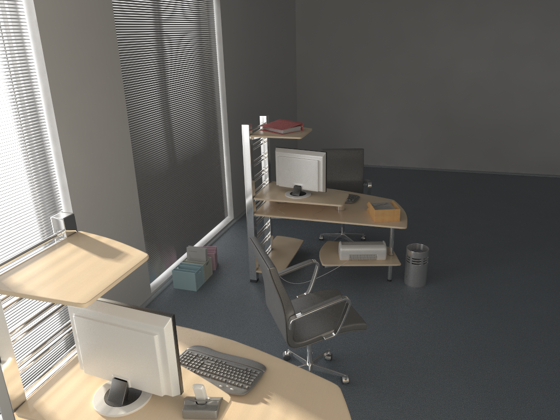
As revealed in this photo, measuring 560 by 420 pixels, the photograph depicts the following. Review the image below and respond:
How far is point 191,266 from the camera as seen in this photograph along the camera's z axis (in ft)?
15.6

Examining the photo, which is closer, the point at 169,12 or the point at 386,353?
the point at 386,353

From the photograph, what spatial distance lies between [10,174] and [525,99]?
7346mm

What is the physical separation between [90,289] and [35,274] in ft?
0.94

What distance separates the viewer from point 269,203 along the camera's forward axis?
4810 mm

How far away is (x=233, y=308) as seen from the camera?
172 inches

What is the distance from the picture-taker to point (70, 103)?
3.35 meters

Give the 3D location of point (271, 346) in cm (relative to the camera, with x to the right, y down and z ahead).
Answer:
(-7, 108, 382)

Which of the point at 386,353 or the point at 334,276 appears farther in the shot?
the point at 334,276

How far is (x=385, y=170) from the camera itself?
848 centimetres

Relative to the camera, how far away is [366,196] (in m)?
4.92

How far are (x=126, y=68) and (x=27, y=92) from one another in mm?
1085

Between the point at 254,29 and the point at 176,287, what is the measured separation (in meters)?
3.69

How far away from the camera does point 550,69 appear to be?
737 centimetres

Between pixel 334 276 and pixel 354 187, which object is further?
pixel 354 187

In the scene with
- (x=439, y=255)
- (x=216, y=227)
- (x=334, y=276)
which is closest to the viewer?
(x=334, y=276)

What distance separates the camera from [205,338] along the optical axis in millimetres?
2709

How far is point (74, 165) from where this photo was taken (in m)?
3.44

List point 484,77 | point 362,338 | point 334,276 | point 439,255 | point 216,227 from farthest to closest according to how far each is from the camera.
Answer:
point 484,77 → point 216,227 → point 439,255 → point 334,276 → point 362,338

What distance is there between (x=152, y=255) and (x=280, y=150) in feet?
5.20

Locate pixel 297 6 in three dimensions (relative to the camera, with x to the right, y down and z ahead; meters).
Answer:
(0.29, -3.42, 8.17)

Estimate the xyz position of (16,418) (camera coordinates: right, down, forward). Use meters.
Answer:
(-1.09, 0.87, 2.02)

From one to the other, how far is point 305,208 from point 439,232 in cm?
208
